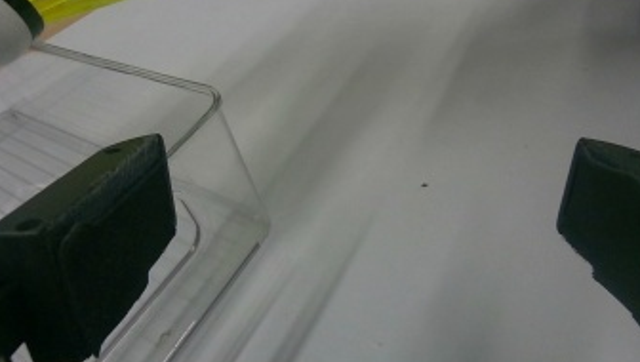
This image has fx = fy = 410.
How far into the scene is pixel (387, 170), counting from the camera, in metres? approx. 0.208 m
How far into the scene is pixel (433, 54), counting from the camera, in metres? approx. 0.270 m
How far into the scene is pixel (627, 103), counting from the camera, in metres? approx. 0.208 m
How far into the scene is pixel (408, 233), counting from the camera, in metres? approx. 0.181 m
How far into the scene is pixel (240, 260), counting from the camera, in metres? approx. 0.187 m
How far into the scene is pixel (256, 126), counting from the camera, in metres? approx. 0.251 m
